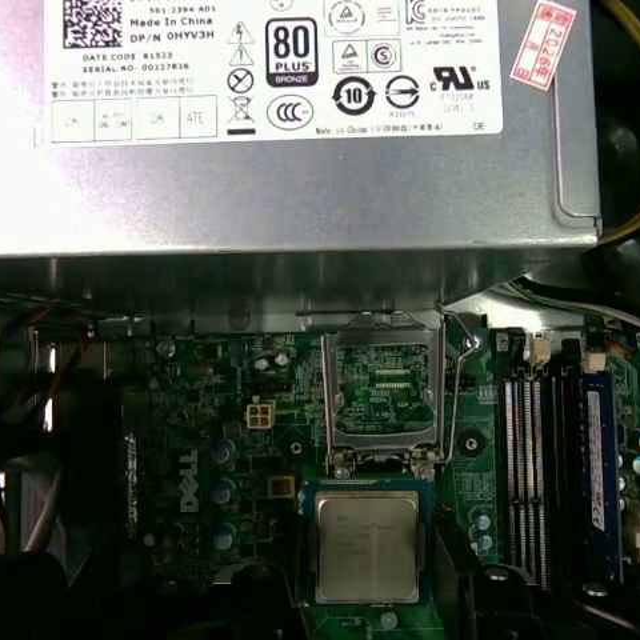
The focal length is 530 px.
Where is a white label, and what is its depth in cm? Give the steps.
Pixel: (140, 72)
Edges: (46, 72), (500, 72)
Size in pixels = 500 - 46 = 454 px
Actual size ≈ 7.7 cm
Distance = focal length * actual size / size in pixels = 530 * 7.7 / 454 = 9.0 cm
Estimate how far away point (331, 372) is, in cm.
22.2
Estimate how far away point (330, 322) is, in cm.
23.2
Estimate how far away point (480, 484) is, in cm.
22.6
